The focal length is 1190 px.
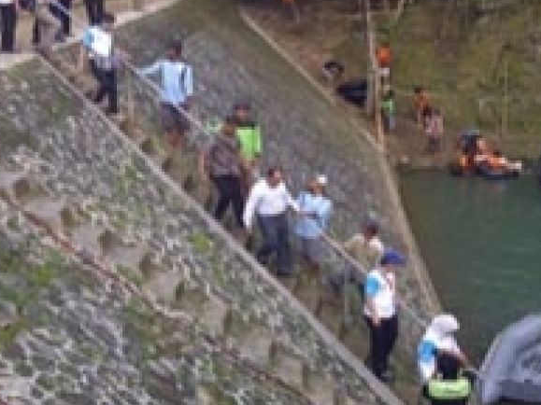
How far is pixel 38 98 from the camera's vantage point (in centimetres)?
1459

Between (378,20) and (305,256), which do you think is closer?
(305,256)

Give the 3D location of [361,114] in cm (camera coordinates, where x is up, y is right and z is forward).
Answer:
(215, 221, 2882)

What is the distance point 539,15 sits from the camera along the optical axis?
3062 centimetres

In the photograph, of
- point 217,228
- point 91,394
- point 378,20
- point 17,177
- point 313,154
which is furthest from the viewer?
point 378,20

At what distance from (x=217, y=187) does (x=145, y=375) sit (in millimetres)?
5019

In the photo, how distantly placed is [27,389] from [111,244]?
3504 mm

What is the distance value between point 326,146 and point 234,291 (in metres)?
11.1

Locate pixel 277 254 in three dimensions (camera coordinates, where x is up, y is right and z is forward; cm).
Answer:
(-62, 8, 1411)

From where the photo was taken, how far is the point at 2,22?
51.8ft

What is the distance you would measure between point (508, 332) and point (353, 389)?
386 cm

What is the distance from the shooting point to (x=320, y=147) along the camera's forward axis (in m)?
23.4

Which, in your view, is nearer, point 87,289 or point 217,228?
point 87,289

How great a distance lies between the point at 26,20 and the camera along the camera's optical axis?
810 inches

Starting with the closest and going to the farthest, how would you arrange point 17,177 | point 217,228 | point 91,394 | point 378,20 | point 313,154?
point 91,394 → point 17,177 → point 217,228 → point 313,154 → point 378,20

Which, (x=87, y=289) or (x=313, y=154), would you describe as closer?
(x=87, y=289)

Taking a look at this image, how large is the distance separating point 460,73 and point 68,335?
71.2 ft

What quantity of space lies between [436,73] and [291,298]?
1778cm

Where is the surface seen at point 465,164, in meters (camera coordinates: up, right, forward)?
(0.86, 4.46, 26.96)

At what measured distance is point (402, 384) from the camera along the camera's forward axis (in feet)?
44.1

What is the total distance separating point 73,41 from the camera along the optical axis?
58.2 ft

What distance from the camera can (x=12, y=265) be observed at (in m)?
10.5

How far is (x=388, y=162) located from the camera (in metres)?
27.4
